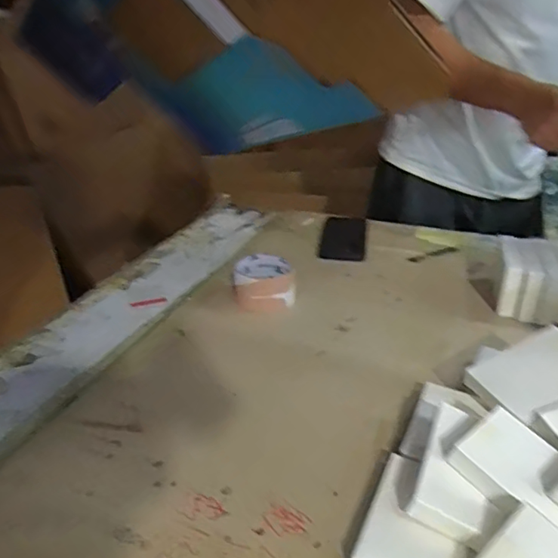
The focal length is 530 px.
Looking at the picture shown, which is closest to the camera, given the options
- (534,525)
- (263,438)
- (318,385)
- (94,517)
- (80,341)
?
(534,525)

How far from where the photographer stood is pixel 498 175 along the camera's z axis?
1116mm

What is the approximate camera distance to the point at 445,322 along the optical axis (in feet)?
2.256

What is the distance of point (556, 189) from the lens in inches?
48.79

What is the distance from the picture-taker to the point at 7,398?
1.826ft

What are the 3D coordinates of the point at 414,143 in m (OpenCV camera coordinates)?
(0.279, -0.281, 1.098)

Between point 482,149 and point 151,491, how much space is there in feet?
3.076

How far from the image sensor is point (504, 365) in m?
0.515

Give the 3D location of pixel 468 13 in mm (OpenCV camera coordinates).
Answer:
(331, -464, 932)

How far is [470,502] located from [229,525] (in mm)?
187

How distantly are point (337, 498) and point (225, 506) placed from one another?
0.309 feet

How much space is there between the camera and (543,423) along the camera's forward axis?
452mm

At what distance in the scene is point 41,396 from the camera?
0.560 meters

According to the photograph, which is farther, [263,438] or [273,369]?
[273,369]

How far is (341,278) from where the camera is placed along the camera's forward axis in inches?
31.36

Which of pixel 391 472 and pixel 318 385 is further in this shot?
pixel 318 385

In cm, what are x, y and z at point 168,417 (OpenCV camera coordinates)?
(-11.1, 13.9, 52.1)

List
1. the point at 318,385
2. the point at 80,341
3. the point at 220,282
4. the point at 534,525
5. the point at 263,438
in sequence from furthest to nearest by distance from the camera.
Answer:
the point at 220,282, the point at 80,341, the point at 318,385, the point at 263,438, the point at 534,525

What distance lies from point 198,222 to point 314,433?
1.967 ft

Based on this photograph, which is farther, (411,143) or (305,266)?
(411,143)

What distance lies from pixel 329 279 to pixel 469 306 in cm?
19.8

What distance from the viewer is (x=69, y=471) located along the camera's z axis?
1.489ft

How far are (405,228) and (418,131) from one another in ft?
0.873
